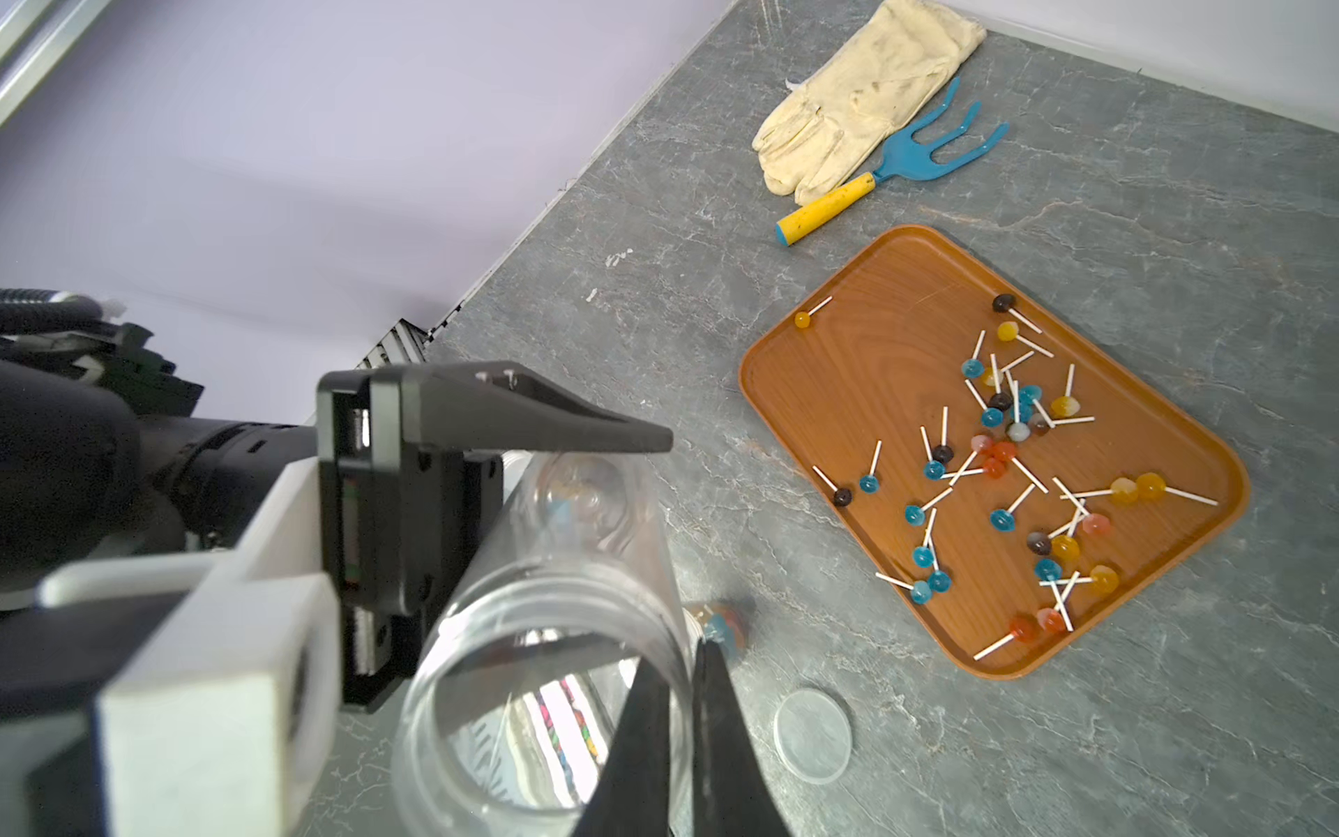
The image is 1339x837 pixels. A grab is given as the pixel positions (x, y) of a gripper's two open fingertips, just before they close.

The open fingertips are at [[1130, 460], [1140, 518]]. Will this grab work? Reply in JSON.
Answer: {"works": true}

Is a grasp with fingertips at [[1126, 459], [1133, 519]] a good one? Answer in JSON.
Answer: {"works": true}

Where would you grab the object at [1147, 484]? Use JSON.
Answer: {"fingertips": [[1117, 462], [1148, 520]]}

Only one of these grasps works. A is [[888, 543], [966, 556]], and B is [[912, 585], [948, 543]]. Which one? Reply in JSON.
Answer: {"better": "A", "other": "finger_hits_object"}

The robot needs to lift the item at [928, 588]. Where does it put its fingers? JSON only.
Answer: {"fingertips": [[914, 492], [933, 617]]}

